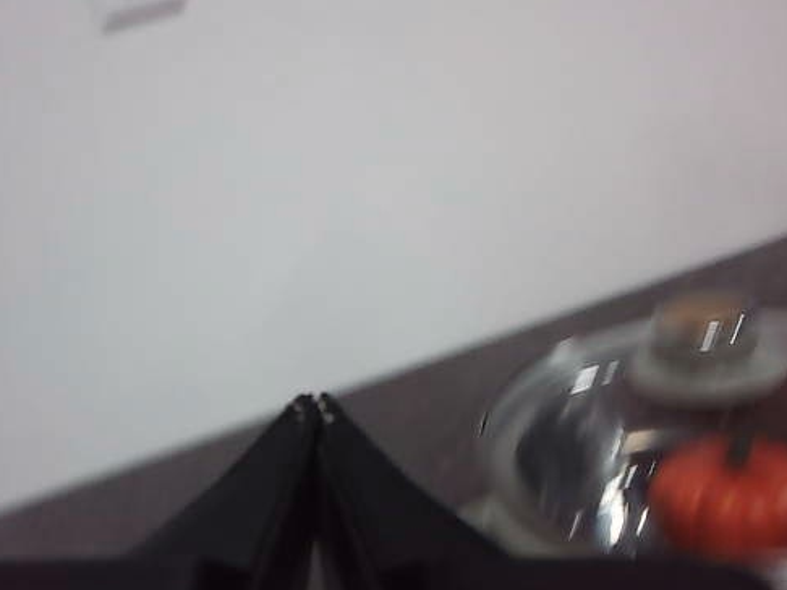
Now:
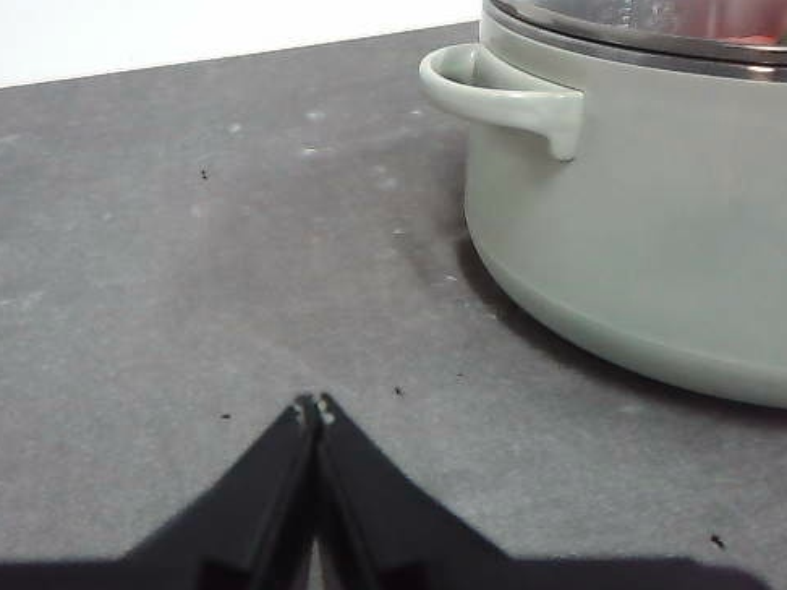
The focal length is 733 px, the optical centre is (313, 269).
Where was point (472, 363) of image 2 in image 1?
out of view
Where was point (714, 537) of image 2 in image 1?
out of view
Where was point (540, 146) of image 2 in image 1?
out of view
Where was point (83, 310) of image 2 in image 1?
out of view
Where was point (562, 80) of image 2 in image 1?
hidden
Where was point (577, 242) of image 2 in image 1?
out of view
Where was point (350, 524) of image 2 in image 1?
on the gripper
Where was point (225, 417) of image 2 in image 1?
out of view
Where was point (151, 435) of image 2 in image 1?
out of view
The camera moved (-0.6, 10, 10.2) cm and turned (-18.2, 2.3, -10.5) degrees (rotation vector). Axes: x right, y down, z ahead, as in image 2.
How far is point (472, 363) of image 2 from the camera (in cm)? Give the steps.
Same point in image 1: out of view, so can't triangulate
Estimated depth ≈ 31.6 cm
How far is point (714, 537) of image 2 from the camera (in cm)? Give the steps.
Same point in image 1: out of view, so can't triangulate
Estimated depth ≈ 23.5 cm
